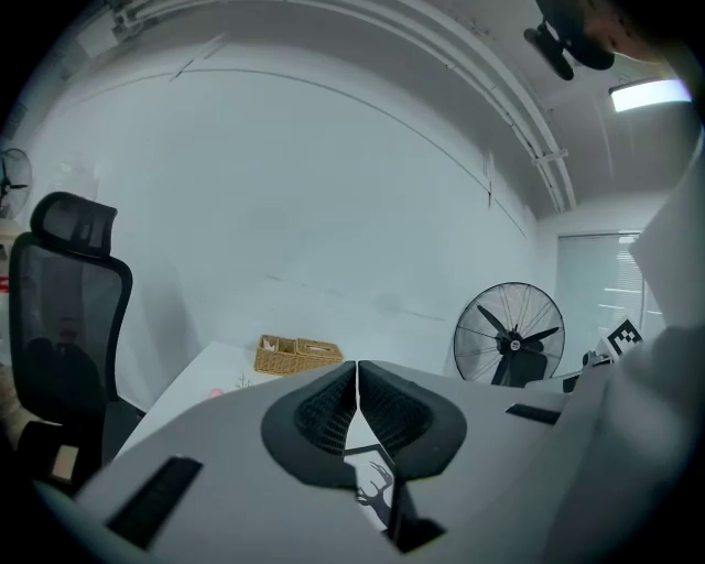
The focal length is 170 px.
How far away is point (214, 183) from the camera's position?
1.615ft

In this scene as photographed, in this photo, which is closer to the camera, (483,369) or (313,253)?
(313,253)

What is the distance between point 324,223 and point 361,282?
0.29 m

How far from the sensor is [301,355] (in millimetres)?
510

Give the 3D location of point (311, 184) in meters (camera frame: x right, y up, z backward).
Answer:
(-0.176, 0.399, -0.619)

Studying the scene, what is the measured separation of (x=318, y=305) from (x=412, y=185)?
29.84 inches

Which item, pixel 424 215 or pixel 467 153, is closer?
pixel 424 215

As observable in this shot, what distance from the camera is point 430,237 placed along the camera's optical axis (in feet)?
2.69

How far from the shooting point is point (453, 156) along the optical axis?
0.88 m

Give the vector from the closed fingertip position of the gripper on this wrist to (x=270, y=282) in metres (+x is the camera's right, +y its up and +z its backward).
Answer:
(-0.327, 0.047, -0.487)

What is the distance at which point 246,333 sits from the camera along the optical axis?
57.2 cm

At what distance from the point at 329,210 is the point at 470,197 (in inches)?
38.92

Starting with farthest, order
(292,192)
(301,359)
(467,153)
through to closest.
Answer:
(467,153) → (292,192) → (301,359)

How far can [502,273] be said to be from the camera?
3.639ft

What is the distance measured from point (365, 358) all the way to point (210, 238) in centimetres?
83.3

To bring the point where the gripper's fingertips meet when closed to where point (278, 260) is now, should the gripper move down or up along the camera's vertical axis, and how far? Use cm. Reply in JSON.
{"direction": "up", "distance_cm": 13.1}

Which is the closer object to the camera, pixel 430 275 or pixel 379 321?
pixel 379 321

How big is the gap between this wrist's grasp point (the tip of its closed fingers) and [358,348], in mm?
669

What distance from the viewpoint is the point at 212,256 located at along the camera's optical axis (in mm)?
517

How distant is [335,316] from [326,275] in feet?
0.57

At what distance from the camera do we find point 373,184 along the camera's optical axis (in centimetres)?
70.6

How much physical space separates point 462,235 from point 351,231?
2.355 feet

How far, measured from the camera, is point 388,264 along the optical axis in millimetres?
750

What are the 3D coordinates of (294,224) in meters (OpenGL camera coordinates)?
(-0.232, 0.223, -0.612)

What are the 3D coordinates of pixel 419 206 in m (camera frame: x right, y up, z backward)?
(0.340, 0.388, -0.790)

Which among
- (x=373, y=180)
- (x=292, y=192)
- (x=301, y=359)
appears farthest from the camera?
(x=373, y=180)

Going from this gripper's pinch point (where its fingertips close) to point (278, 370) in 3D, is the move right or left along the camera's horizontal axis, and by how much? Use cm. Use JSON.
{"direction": "left", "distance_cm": 25.6}
